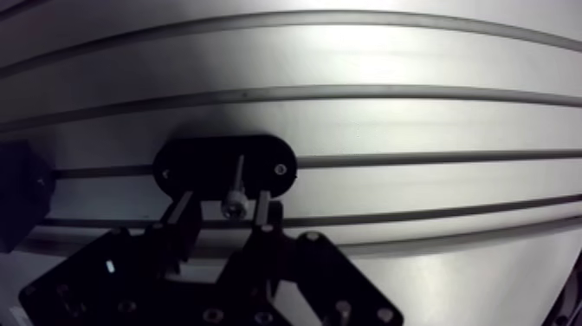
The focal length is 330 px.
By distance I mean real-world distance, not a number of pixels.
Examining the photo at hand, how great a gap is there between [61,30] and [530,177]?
0.405 metres

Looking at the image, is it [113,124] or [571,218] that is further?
[571,218]

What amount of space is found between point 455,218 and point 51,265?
0.394 m

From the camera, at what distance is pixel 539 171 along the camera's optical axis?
0.235 meters

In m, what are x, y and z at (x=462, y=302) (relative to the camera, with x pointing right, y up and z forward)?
(0.175, -0.130, 0.281)

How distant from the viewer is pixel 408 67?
205mm

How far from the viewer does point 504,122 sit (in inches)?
8.61

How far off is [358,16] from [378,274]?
0.660 ft

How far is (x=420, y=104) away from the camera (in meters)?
0.216

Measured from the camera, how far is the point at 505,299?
28.3 cm

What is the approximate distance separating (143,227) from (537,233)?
36.7 cm

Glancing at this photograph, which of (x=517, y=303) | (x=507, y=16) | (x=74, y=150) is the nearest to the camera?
(x=507, y=16)

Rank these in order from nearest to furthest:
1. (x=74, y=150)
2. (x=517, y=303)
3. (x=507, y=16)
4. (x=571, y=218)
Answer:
(x=507, y=16) → (x=74, y=150) → (x=571, y=218) → (x=517, y=303)

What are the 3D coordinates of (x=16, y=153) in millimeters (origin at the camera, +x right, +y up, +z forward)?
(-232, 16, 214)

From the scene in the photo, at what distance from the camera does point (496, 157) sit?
234mm

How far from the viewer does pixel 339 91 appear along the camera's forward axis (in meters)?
0.218

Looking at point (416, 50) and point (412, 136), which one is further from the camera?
point (412, 136)

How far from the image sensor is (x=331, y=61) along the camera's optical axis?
0.205 m

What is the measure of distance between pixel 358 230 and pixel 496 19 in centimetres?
19.7

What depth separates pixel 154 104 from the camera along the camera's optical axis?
8.75 inches

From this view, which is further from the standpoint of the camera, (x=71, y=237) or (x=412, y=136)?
(x=71, y=237)

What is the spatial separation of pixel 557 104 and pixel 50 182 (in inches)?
17.60

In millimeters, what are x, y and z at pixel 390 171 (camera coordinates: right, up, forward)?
(76, 1, 237)
